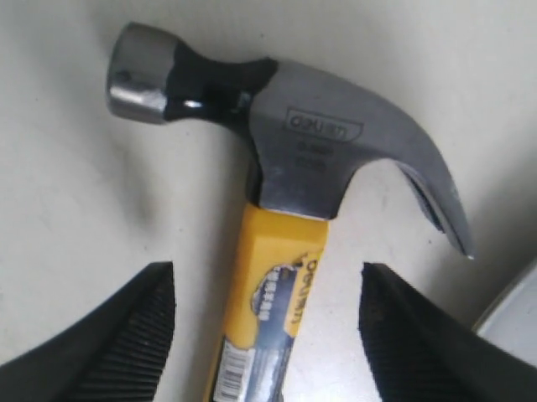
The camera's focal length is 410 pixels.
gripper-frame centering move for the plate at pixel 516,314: 91 millimetres to the right; 29 millimetres down
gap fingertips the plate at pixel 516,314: 100 millimetres
